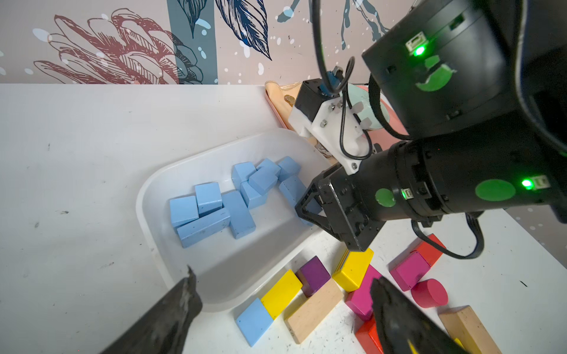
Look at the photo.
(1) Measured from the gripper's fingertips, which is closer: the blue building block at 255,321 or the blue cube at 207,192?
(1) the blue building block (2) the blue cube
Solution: (1)
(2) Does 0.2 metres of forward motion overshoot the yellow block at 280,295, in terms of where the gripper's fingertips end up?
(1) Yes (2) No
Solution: (1)
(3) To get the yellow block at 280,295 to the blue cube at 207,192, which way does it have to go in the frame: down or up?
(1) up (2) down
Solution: (1)
